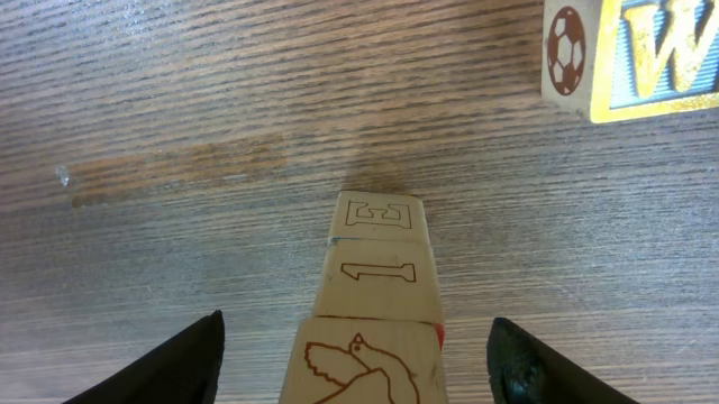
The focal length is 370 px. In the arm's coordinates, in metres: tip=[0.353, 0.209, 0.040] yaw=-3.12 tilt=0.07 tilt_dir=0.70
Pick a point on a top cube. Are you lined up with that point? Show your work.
Top cube: pixel (375, 217)
Going straight down, the gripper lands at: (364, 231)
Offset right in the picture: about 0.004 m
Offset up in the picture: about 0.017 m
Picture right, in the arm's axes = (cos(yaw), sin(yaw)) = (cos(-3.12), sin(-3.12)) = (-1.000, -0.022)
Picture up, in the arm's axes = (-sin(yaw), cos(yaw)) = (0.022, -1.000)
Move = offset right * picture right + offset up * picture up = 0.004 * (-1.000, -0.022) + 0.017 * (0.022, -1.000) = (-0.004, -0.017) m
Goal = tip + move = (0.353, 0.209) + (-0.004, -0.017) = (0.349, 0.192) m
Distance to move = sqrt((-0.004)^2 + (-0.017)^2) = 0.017 m
Lined up (within 0.02 m)? 0.017 < 0.02, so yes
